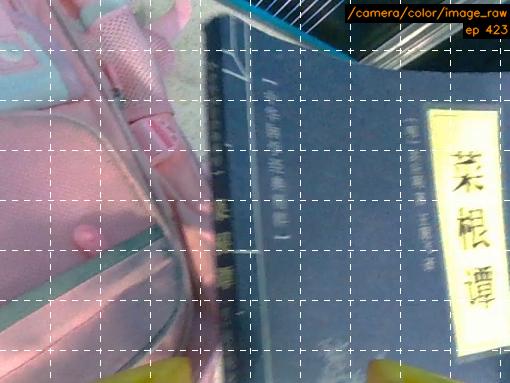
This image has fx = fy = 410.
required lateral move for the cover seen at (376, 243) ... right
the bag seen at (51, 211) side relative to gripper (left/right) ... left
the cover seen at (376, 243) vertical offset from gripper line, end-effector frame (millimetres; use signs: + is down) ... -9
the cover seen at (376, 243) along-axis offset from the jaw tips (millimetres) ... 50
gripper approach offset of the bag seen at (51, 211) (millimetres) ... 124
